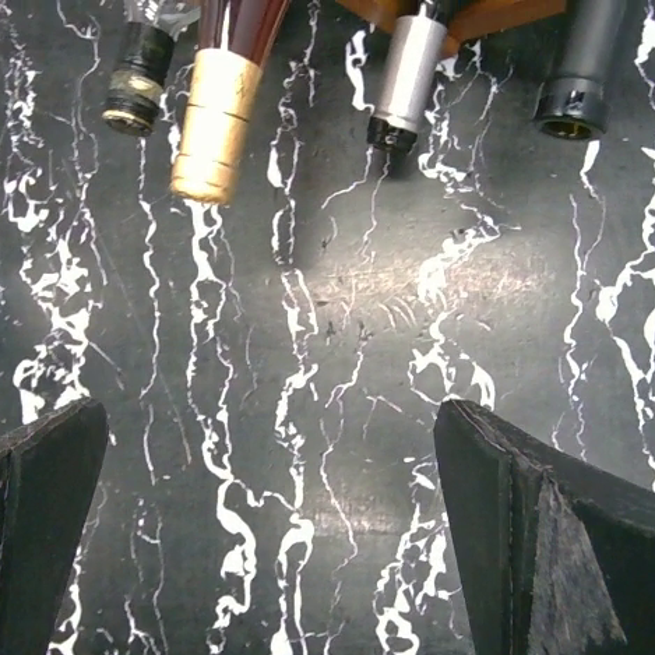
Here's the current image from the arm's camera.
**Question:** Would a line sliding down from the top of the photo reach the black cap near (390,138) before the dark wine bottle near (418,35)?
**Answer:** no

**Question:** Which is nearer to bumping into the bottom border of the picture: the black cap near (390,138) or the dark wine bottle near (418,35)?
**Answer:** the black cap

